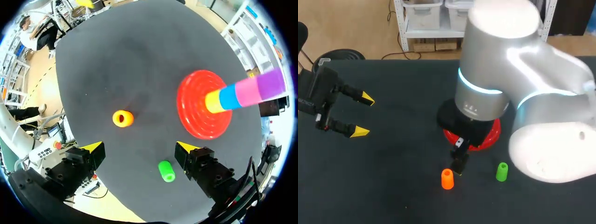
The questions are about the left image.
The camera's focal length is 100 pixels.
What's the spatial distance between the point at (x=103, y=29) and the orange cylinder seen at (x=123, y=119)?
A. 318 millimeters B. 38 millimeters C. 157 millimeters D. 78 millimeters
A
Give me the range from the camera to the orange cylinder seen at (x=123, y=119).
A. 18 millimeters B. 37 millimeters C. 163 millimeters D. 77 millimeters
C
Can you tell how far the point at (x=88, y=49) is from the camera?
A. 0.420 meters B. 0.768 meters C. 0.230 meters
C
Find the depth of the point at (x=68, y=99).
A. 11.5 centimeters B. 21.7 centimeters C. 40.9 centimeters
B
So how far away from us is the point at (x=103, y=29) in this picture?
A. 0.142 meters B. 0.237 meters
B
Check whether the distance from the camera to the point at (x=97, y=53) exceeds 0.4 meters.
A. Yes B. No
B
